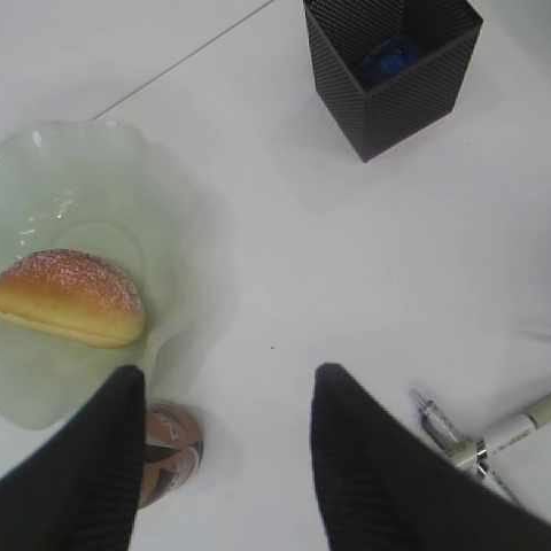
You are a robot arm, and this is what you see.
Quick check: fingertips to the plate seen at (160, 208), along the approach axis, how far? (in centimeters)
30cm
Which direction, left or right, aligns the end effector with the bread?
Left
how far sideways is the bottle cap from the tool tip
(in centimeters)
3cm left
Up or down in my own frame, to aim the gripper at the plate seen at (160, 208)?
Down
